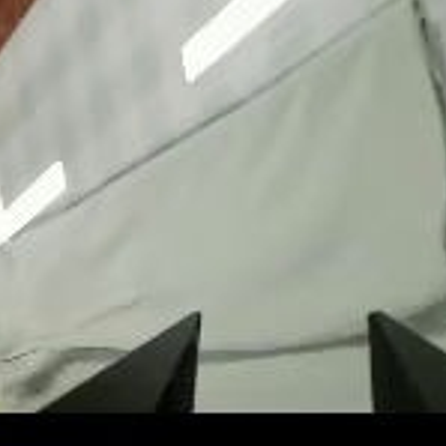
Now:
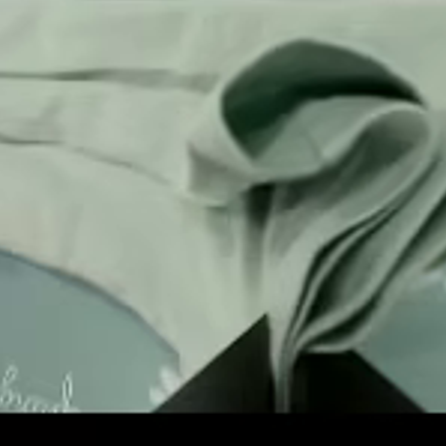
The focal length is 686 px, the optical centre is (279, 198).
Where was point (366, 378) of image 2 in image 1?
on the gripper
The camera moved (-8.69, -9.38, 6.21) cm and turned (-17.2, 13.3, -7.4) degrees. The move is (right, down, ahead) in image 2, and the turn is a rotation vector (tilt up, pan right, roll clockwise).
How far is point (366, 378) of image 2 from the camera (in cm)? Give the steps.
Match in image 1: it moves with the camera, so can't triangulate
Depth by eye ≈ 14.7 cm
